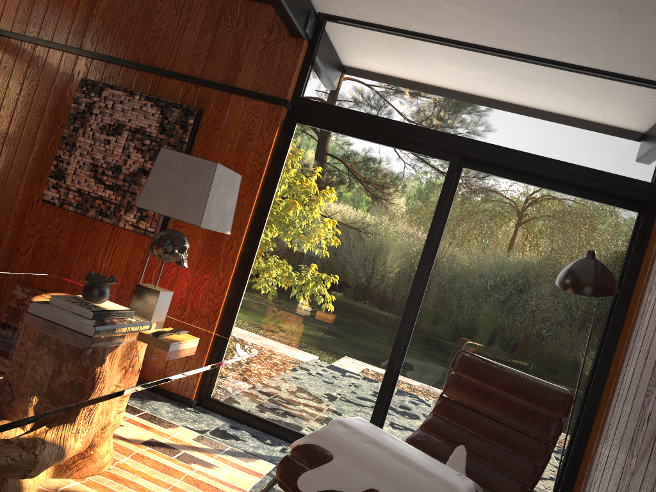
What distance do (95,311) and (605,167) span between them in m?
2.70

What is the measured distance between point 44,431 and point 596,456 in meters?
2.51

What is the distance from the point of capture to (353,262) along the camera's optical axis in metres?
3.41

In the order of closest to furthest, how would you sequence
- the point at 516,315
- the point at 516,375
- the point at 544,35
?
the point at 516,375 → the point at 544,35 → the point at 516,315

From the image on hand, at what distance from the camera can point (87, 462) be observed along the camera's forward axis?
2246 millimetres

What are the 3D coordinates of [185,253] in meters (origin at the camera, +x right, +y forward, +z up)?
(-0.62, 2.48, -0.03)

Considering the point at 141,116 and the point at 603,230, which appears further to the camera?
the point at 141,116

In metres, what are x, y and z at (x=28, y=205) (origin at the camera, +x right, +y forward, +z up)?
(-2.03, 3.86, 0.28)

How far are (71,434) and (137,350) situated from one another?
444 millimetres

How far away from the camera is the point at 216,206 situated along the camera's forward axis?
7.95 ft

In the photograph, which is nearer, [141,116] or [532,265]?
[532,265]

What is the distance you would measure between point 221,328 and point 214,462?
943 mm

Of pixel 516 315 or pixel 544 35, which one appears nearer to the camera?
pixel 544 35

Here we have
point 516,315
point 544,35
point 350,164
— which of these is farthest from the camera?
point 350,164

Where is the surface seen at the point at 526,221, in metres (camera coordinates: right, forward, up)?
(1.13, 3.25, 0.14)

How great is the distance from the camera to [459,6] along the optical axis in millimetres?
2957

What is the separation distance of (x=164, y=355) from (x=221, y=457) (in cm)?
113

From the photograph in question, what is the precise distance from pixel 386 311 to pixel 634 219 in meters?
1.46

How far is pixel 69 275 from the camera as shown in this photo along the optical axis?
3.74 metres

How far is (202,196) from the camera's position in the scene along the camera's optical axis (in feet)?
7.66

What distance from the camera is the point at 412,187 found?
3.37 meters

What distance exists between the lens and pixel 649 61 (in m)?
2.92

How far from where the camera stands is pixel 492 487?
236 centimetres
